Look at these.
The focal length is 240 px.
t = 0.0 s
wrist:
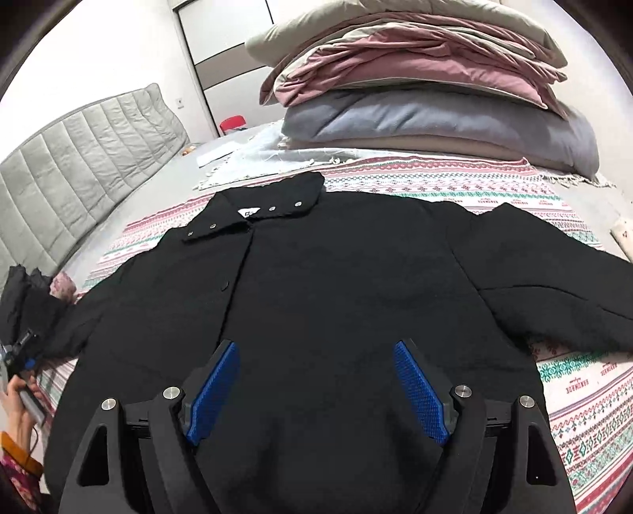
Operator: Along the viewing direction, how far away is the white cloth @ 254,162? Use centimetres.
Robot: 65.6 cm from the camera.
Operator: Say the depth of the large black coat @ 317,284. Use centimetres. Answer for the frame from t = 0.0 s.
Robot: It's 25.2 cm away.
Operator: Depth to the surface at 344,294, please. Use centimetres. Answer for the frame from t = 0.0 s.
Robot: Close to 23.4 cm.
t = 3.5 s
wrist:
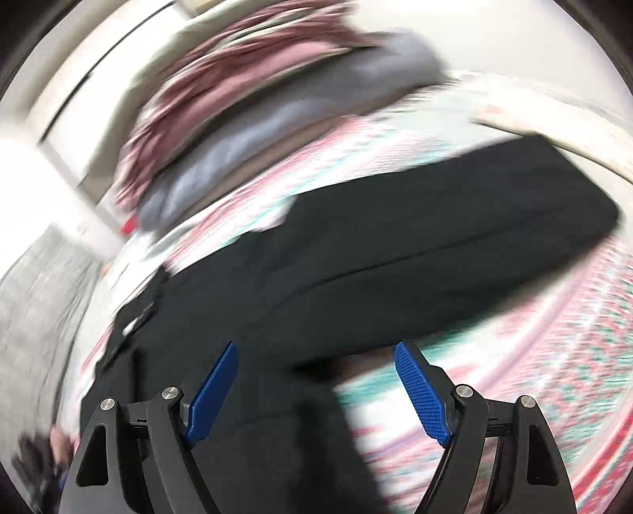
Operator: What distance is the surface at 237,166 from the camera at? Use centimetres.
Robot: It's 49.3 cm away.
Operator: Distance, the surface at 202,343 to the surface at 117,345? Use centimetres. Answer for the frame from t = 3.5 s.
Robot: I'd say 25.4 cm.
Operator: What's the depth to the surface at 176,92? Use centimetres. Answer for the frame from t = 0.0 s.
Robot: About 114.2 cm.
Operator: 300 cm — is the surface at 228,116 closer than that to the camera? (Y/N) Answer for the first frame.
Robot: Y
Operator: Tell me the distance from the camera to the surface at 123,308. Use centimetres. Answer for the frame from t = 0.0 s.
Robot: It's roughly 29.5 cm from the lens.
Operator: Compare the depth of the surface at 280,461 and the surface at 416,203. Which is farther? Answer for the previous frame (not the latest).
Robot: The more distant is the surface at 416,203.
